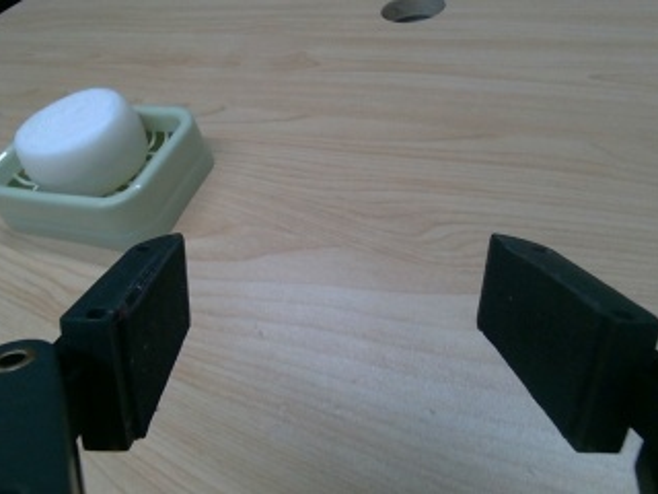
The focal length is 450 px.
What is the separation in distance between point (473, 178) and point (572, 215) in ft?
0.155

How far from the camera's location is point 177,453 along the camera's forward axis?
16.3cm

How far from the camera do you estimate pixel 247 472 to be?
0.156 metres

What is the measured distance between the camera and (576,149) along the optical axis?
0.233 m

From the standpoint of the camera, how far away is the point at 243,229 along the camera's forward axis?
231 mm

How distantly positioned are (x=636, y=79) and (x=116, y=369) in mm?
303

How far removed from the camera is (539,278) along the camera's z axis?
8.3 centimetres

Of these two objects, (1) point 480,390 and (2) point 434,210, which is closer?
(1) point 480,390

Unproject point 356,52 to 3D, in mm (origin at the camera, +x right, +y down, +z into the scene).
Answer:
(20, -143, 329)

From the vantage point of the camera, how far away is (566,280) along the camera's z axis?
0.078 metres

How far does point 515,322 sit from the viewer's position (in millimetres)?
89

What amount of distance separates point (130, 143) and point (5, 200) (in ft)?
0.260

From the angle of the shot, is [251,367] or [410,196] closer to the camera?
[251,367]

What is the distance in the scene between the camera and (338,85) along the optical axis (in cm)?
30.5

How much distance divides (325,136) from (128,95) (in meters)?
0.183

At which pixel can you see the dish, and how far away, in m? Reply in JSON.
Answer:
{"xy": [161, 194], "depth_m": 0.228}

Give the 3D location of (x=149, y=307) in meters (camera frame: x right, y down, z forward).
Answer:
(-0.031, 0.011, 0.076)

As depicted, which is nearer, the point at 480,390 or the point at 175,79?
the point at 480,390
